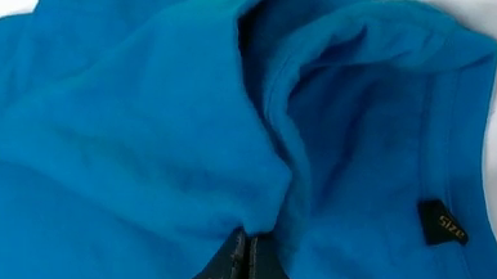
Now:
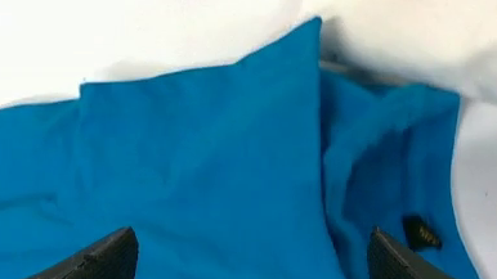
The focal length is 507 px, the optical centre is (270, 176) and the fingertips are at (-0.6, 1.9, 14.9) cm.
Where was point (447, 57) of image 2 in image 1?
out of view
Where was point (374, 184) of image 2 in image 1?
[384, 154]
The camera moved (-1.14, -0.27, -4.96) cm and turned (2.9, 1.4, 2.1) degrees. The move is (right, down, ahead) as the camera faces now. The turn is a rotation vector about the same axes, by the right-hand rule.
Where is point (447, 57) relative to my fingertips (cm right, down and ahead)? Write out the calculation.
Same point in image 1: out of view, so can't triangulate
Estimated depth ≈ 20.5 cm
Right of the camera = (x - centre x) * depth / focal length = (447 - 270) * 20.5 / 507 = 7.2 cm
Down from the camera = (y - centre y) * depth / focal length = (57 - 176) * 20.5 / 507 = -4.8 cm
From the fingertips = (right, down, depth) - fingertips = (7.2, -4.8, 20.5) - (-0.6, 1.9, 14.9) = (7.8, -6.7, 5.6) cm
Between the fingers? no
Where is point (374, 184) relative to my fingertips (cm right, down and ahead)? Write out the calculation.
Same point in image 1: (384, 154)
Lens distortion: small
Without the rotation = (384, 154) rotated by (-2.9, -1.4, -2.1) degrees = (371, 176)
Disparity in y = 176 - 184 = -8 px, too small to triangulate
Estimated depth ≈ 23.7 cm
Right of the camera = (x - centre x) * depth / focal length = (374 - 270) * 23.7 / 507 = 4.9 cm
Down from the camera = (y - centre y) * depth / focal length = (184 - 176) * 23.7 / 507 = 0.4 cm
From the fingertips = (right, down, depth) - fingertips = (4.9, 0.4, 23.7) - (-0.6, 1.9, 14.9) = (5.5, -1.5, 8.8) cm
Between the fingers? no
